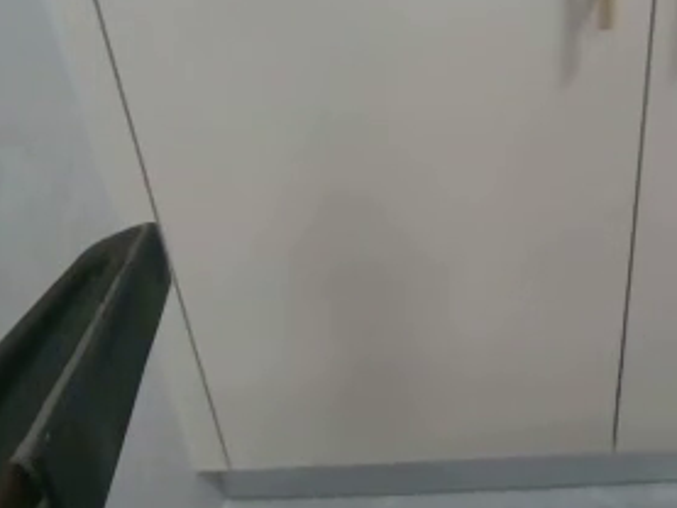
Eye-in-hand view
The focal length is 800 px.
The picture puts the spot at <604, 137> at a depth of sixty-two centimetres.
The picture puts the spot at <453, 189> at a depth of sixty-five centimetres.
The picture puts the spot at <316, 413> at a depth of seventy-nine centimetres.
The picture puts the spot at <333, 269> at a depth of seventy centimetres.
The picture puts the spot at <504, 467> at a depth of eighty-six centimetres.
